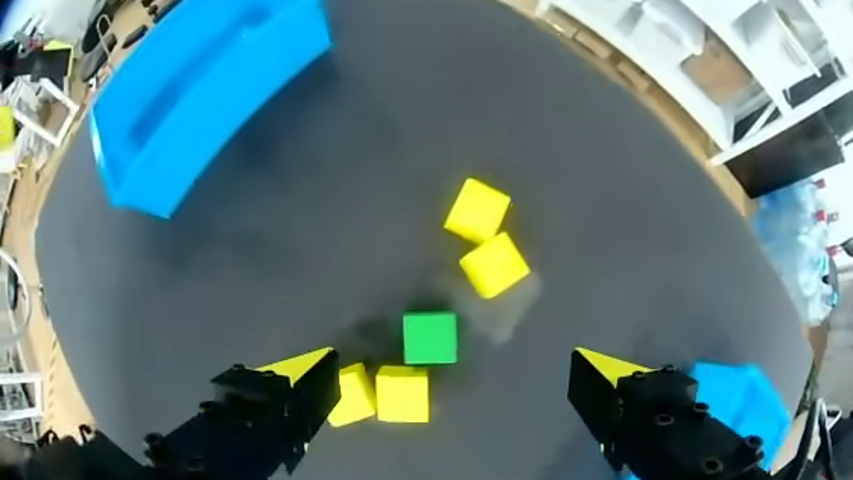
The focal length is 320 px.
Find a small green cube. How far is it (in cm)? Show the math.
Location: (428, 331)
Opposite edges: (403, 337), (456, 337)
Span in the image = 456 - 403 = 53 px
Actual span: about 3.0 cm
Distance = focal length * actual span / span in the image = 320 * 3.0 / 53 = 18.1 cm
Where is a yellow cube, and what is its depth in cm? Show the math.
Location: (475, 217)
Opposite edges: (465, 237), (490, 187)
Span in the image = sqrt((490 - 465)^2 + (237 - 187)^2) = 56 px
Actual span: about 3.4 cm
Distance = focal length * actual span / span in the image = 320 * 3.4 / 56 = 19.4 cm
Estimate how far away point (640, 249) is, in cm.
23.5
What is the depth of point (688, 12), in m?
0.835
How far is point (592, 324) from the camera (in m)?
0.219
